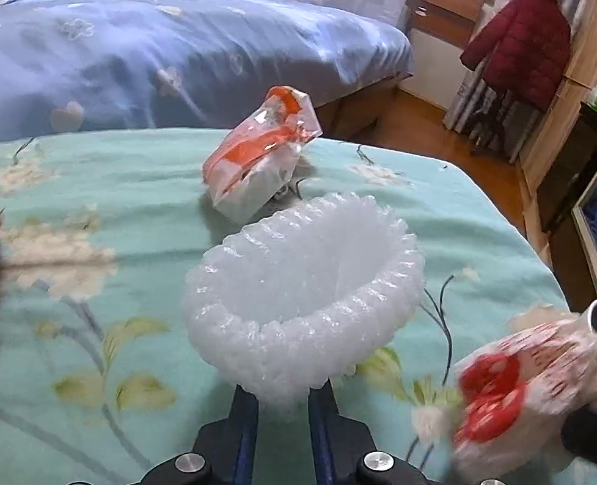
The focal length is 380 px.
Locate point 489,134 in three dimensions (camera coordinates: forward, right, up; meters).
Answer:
(2.086, 1.191, 0.714)

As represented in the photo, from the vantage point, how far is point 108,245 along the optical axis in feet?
0.556

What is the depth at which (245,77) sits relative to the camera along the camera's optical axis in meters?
0.541

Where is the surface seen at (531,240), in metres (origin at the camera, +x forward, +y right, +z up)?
(1.294, 0.926, 0.039)

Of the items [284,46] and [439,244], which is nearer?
[439,244]

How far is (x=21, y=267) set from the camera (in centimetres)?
14.5

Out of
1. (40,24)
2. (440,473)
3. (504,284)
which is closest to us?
(440,473)

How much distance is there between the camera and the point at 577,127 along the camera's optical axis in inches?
47.47

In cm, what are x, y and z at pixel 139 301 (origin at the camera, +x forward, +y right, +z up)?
(15.0, -6.8, -2.4)

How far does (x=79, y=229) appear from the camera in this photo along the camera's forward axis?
0.565ft

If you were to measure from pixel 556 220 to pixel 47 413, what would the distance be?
142.4cm

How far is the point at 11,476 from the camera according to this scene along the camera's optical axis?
3.14 inches

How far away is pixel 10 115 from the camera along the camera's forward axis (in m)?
0.245

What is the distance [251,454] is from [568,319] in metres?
0.124

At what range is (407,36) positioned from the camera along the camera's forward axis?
2.174 metres

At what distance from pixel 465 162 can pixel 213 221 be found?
6.275 ft

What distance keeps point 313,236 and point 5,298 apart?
138 millimetres

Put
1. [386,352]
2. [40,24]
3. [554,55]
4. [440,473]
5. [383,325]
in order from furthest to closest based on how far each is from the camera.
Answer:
[554,55] > [40,24] > [386,352] > [440,473] > [383,325]

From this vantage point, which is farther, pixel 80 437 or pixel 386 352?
pixel 386 352

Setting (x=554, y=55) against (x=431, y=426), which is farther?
(x=554, y=55)

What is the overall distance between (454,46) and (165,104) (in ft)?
7.686

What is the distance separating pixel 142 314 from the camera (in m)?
0.145

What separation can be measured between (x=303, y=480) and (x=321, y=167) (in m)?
0.212
